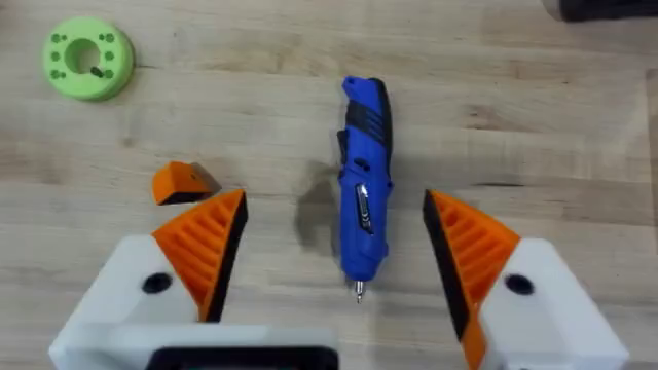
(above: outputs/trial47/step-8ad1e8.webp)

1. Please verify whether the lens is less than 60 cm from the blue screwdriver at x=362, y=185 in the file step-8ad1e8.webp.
yep
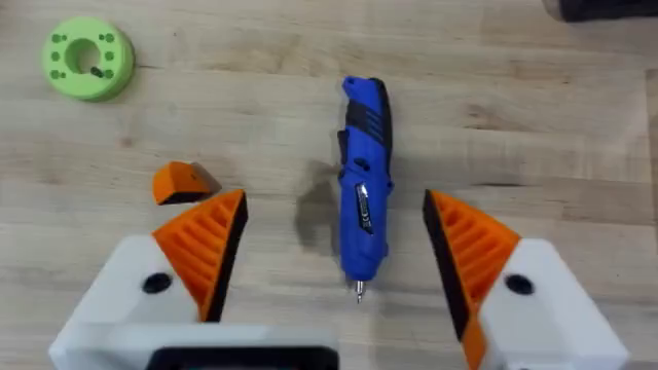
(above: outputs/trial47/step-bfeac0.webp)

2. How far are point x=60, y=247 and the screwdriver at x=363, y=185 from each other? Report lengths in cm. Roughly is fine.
34 cm
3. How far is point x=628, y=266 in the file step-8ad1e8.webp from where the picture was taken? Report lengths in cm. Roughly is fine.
40 cm
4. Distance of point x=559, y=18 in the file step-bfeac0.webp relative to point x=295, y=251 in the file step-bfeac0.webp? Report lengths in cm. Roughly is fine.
38 cm
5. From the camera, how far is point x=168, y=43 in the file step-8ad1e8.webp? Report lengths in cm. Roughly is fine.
41 cm
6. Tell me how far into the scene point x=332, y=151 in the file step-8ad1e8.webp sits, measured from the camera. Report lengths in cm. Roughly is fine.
41 cm
